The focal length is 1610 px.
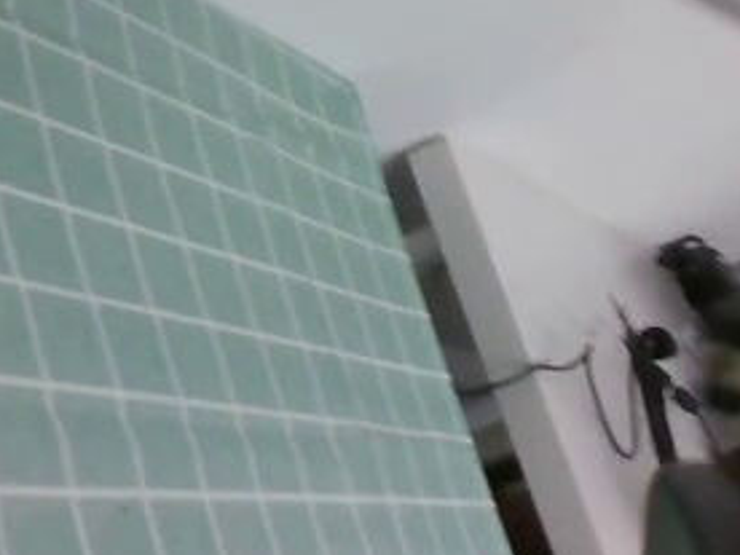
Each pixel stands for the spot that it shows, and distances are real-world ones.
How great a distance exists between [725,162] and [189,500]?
66.0 centimetres

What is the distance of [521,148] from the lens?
105.9cm

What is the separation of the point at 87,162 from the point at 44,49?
0.164 ft

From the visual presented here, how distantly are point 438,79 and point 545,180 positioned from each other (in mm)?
186

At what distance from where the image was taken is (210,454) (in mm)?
640

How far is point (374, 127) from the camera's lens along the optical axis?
970mm

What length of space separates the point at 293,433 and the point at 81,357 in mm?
158

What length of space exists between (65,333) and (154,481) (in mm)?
64

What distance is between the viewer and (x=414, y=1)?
0.861m

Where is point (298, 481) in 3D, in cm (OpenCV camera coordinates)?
(-3.1, 8.8, 70.1)

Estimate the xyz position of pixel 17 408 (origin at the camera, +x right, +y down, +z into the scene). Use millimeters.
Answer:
(-117, 44, 536)

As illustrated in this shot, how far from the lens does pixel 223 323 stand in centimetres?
69.9

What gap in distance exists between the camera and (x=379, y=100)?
0.947 m

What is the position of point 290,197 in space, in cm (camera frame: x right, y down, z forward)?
(-4.0, -4.1, 82.6)

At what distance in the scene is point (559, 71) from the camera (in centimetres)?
97.8

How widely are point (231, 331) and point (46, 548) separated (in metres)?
0.196

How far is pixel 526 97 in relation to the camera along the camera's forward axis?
39.25 inches

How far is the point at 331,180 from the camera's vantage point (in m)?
0.887
